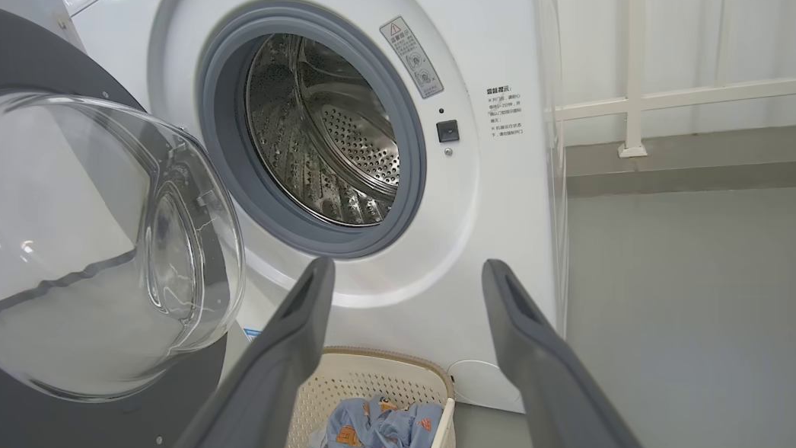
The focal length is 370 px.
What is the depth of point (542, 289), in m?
0.411
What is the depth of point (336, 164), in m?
0.807
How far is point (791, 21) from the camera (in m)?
0.786
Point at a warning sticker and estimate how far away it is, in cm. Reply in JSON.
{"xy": [395, 30], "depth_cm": 35.1}
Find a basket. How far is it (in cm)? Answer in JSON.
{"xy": [358, 372], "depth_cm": 59.8}
